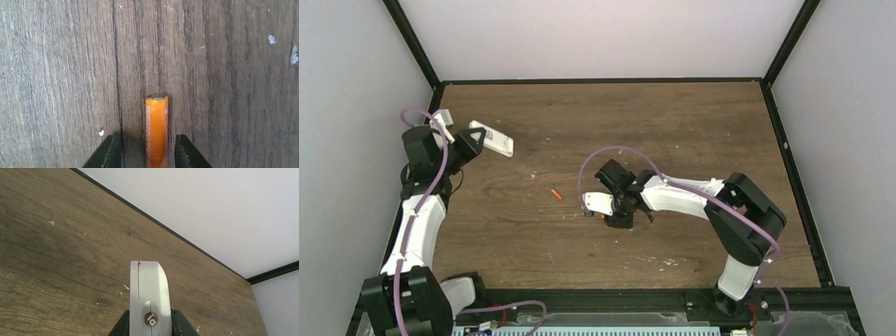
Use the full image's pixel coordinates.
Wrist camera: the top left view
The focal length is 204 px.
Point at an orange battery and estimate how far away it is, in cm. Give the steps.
Location: (156, 138)
Opposite edges: (145, 140), (168, 140)
Span in pixels = 168 - 145 = 23 px
Physical span ≈ 1.1 cm
Distance from the camera = focal length × physical span / span in pixels = 204 × 1.1 / 23 = 9.8 cm
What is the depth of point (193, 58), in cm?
9.9
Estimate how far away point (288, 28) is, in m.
0.103
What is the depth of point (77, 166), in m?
0.099
